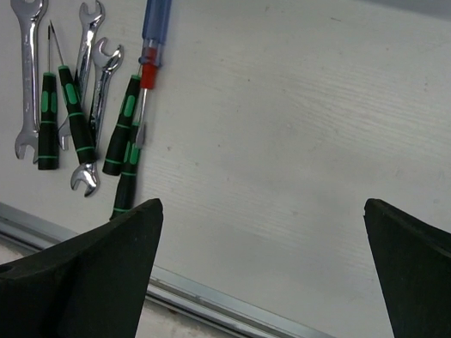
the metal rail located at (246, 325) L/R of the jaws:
left
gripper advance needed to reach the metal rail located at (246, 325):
0.4 inches
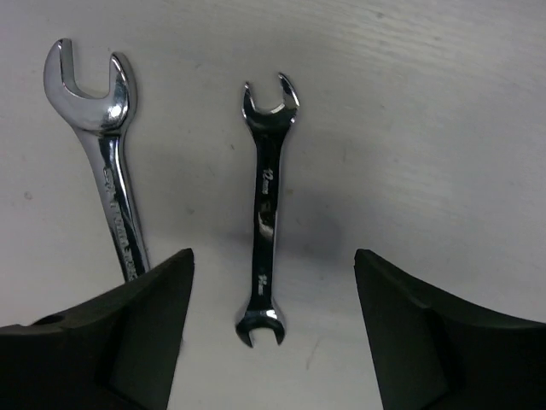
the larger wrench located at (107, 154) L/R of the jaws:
left
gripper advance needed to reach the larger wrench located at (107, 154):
1.6 inches
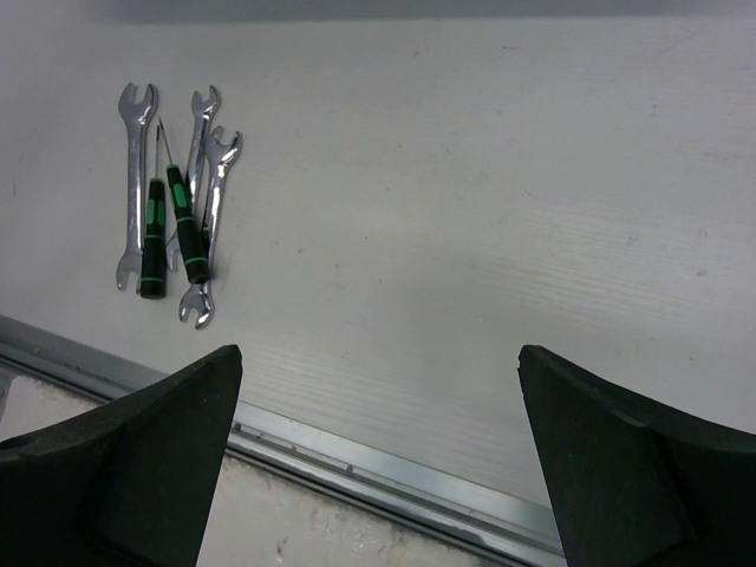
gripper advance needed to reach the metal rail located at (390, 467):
1.1 inches
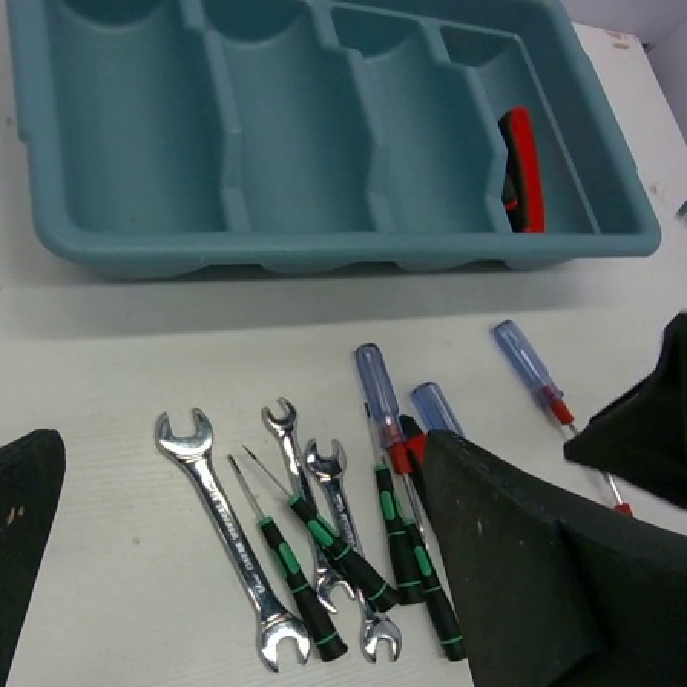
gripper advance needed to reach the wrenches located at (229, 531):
3.4 inches
